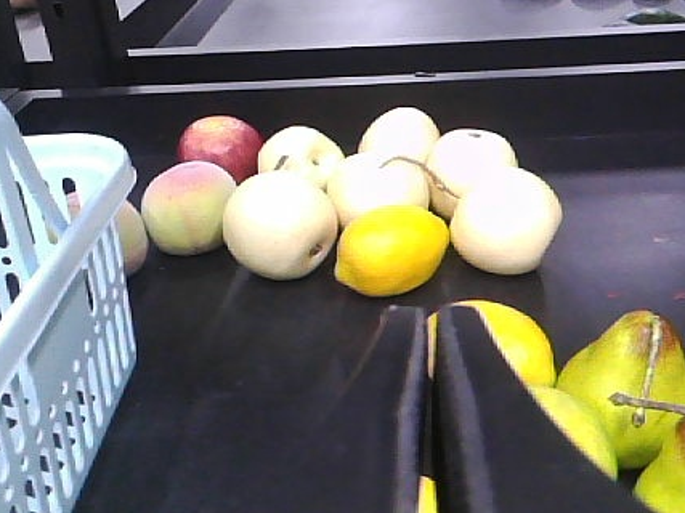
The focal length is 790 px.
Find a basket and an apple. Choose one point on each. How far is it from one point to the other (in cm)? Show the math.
Basket: pixel (23, 324), depth ~ 33.0 cm
Apple: pixel (279, 217), depth ~ 58.6 cm
Difference across the image ~ 6.5 cm
Depth difference = 58.6 - 33.0 = 25.6 cm
Distance = sqrt(difference across the image**2 + depth difference**2) = sqrt(6.5**2 + 25.6**2) = 26.4 cm
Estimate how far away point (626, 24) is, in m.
1.02
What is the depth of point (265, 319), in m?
0.58
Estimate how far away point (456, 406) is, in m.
0.09
